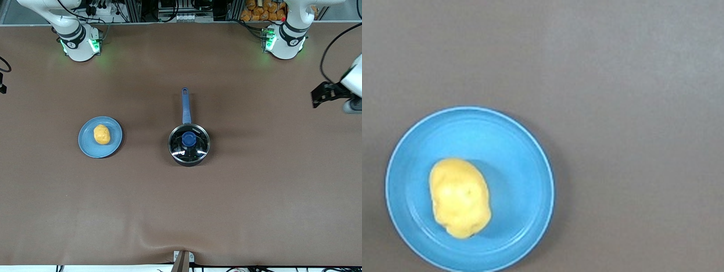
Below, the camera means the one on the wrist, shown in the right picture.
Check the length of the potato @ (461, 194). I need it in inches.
3.5 in
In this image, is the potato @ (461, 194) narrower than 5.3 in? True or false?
true
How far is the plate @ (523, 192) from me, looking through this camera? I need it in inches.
25.0 in
